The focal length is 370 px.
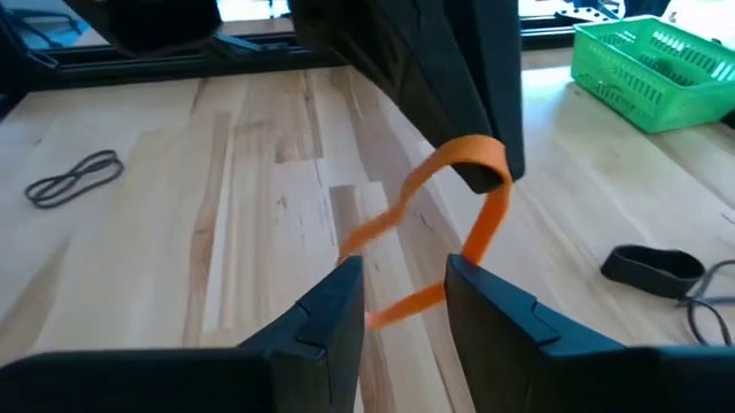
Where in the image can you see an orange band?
[461,218]

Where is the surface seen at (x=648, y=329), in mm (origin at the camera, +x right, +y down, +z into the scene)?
(164, 74, 222)

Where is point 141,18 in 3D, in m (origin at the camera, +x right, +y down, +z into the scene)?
(-0.072, -0.058, 0.114)

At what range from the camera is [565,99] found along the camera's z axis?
41.1 cm

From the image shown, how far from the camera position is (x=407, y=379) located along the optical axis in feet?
0.663

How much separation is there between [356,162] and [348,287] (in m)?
0.259

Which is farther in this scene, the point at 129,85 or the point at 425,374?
the point at 129,85

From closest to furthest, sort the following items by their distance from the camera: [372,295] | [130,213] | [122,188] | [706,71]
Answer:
1. [372,295]
2. [130,213]
3. [122,188]
4. [706,71]

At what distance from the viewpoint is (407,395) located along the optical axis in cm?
19.6

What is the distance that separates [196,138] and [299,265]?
0.625 feet

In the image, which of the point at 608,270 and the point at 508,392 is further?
the point at 608,270

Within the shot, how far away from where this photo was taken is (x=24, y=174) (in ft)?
1.042

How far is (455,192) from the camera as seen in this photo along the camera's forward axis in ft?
1.001

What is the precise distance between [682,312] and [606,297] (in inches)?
1.73

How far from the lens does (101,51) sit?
435 mm

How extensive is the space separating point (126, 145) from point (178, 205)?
4.44 inches

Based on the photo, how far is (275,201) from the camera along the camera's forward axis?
297mm

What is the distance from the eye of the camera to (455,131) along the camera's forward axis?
85 millimetres
